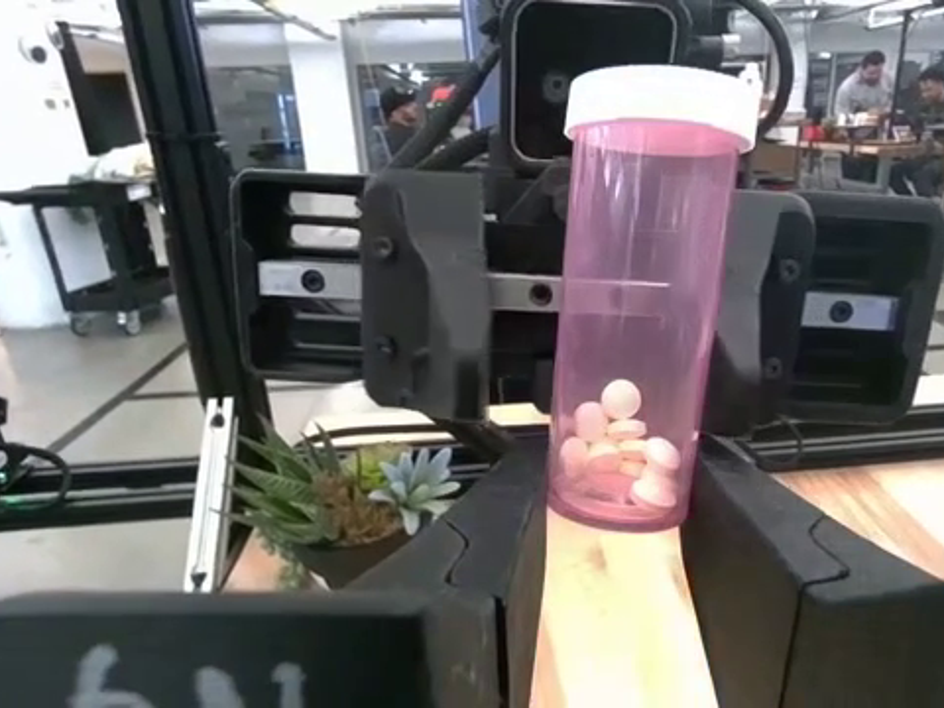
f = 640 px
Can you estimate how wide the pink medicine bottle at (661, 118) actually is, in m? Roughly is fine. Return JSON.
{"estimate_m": 0.02}
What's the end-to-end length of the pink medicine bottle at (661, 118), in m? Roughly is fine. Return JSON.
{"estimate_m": 0.06}
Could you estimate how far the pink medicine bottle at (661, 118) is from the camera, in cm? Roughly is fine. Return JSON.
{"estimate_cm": 8}
